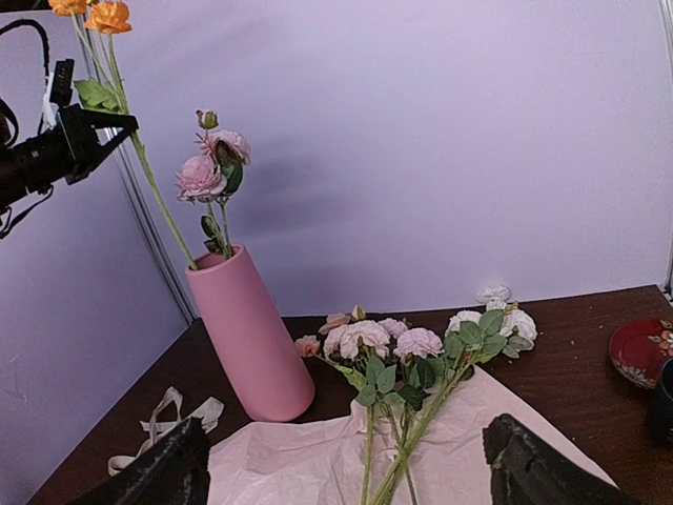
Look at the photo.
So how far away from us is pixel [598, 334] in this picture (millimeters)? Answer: Somewhere near 468 millimeters.
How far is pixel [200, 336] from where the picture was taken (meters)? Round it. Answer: Roughly 0.83 meters.
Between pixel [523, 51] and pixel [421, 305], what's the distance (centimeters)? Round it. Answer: Somewhere around 51 centimeters.
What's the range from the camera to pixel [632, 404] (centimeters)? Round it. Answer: 33 centimeters, roughly.
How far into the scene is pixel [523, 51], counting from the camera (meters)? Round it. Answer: Approximately 0.45 meters.
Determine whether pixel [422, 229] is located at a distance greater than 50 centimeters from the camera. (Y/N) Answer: Y
